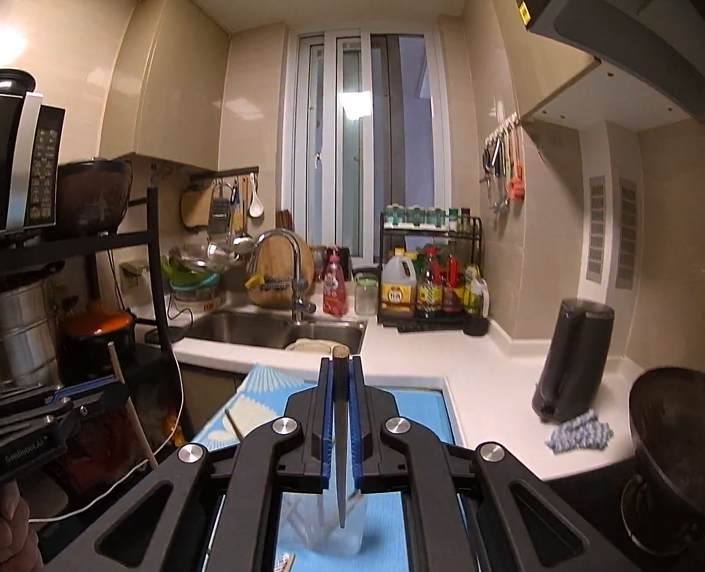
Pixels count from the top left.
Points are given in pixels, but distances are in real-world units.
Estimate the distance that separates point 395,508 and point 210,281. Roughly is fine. roughly 1133 mm
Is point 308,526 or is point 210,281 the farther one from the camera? My answer is point 210,281.
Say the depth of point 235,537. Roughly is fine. 40 mm from the camera.
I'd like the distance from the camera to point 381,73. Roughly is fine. Roughly 1203 mm from the viewpoint.
